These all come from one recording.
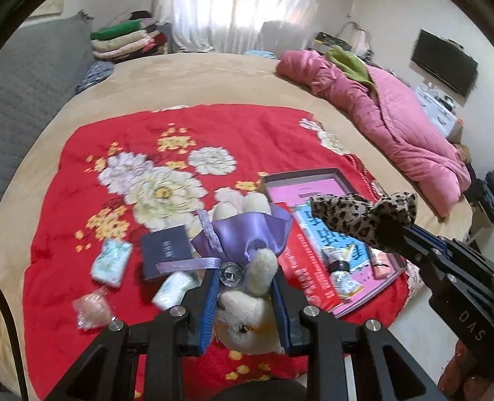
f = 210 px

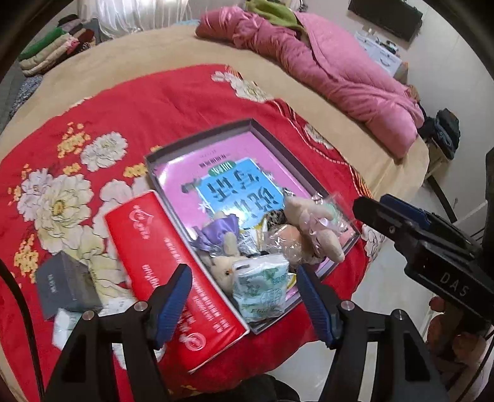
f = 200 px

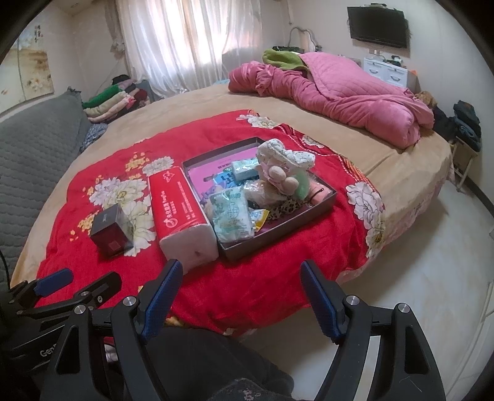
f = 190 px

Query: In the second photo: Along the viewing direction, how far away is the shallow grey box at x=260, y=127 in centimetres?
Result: approximately 36.4 centimeters
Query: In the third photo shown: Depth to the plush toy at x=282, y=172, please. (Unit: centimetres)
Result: approximately 26.8 centimeters
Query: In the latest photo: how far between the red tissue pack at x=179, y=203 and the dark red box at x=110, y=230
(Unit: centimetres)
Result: approximately 17.0 centimeters
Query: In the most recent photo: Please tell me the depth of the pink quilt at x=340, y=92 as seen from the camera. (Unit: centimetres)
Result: approximately 62.1 centimeters
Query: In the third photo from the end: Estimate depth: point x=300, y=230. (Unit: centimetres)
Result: approximately 28.9 centimeters
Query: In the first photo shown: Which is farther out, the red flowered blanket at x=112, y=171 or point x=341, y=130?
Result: point x=341, y=130
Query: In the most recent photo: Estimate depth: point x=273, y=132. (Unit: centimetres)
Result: approximately 55.5 centimeters
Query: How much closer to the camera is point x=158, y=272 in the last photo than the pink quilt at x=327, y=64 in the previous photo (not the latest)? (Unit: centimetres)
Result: 27.2 centimeters
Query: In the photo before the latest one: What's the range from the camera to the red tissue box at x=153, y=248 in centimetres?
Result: approximately 16.3 centimeters
